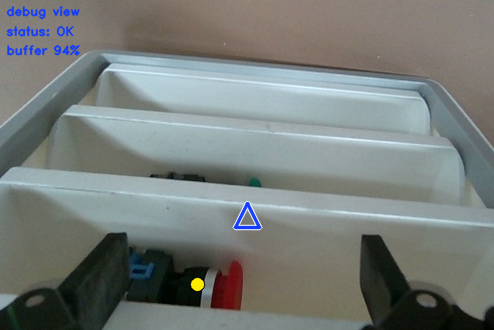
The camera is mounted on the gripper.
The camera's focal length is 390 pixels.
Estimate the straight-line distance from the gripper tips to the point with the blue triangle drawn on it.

1.0 inches

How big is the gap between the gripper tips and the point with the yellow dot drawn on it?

2.0 inches

